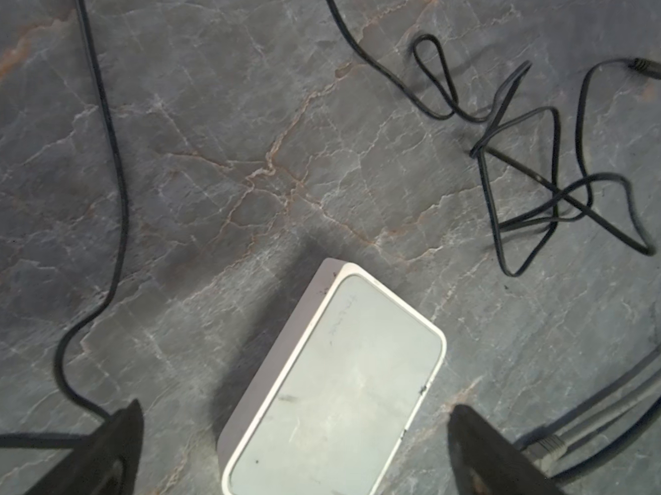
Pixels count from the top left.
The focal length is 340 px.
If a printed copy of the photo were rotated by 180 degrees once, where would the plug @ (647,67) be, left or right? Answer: left
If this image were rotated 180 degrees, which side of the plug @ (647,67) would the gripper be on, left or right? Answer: right
